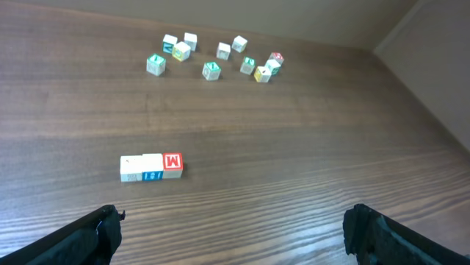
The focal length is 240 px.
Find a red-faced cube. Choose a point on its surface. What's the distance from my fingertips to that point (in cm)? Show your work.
Where the fingertips would meet: at (233, 217), depth: about 9.5 cm
Red-faced cube: at (172, 157), depth: about 38.1 cm
Forward = object depth - fingertip depth = 38.1 - 9.5 = 28.6 cm
Right of the fingertips: about -10.0 cm
Down from the fingertips: about 0.6 cm
Total distance = sqrt(forward^2 + right^2 + down^2) = sqrt(28.6^2 + (-10.0)^2 + 0.6^2) = 30.3 cm
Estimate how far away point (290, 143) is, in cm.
53.0
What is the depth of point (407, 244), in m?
0.064
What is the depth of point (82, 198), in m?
0.333
